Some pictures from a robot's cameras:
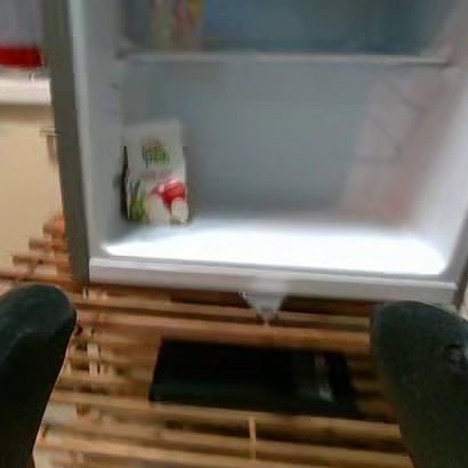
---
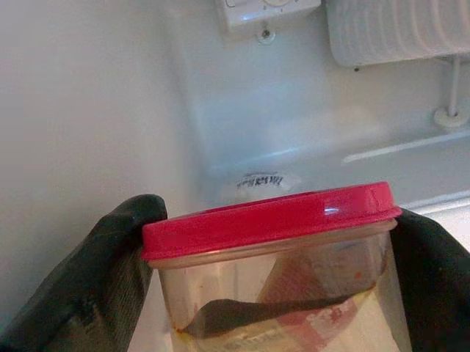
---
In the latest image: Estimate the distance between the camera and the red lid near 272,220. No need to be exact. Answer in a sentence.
The estimated depth of the red lid near 272,220 from the camera is 62 millimeters.
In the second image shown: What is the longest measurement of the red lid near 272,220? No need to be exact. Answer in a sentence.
Along its longest axis, the red lid near 272,220 measures 59 millimeters.
